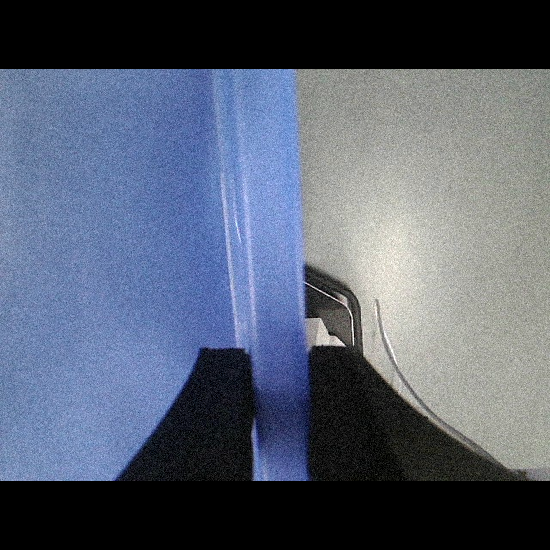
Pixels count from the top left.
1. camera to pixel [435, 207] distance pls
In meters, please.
0.970m
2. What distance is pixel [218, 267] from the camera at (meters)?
0.196m
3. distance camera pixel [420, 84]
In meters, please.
0.947m
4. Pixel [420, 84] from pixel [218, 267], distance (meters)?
0.918m
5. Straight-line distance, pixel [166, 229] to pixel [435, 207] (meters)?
0.890m
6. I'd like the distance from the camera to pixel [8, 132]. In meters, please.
0.177m
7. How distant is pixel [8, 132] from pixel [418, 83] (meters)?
0.950m
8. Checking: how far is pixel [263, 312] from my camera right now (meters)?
0.113m
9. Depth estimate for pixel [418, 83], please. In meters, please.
0.951m
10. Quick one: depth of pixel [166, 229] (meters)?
0.189m
